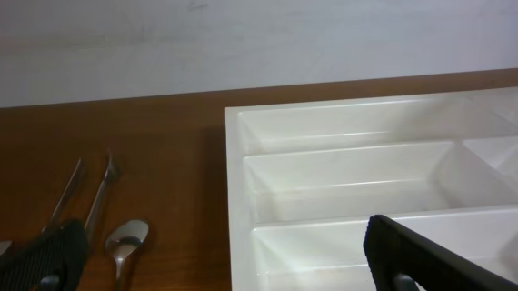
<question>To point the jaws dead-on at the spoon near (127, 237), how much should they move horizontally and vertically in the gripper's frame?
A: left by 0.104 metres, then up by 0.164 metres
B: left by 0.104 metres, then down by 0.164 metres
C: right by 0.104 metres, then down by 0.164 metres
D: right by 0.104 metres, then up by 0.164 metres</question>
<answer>B</answer>
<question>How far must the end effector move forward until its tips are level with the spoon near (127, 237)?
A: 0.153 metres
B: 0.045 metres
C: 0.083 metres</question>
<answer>A</answer>
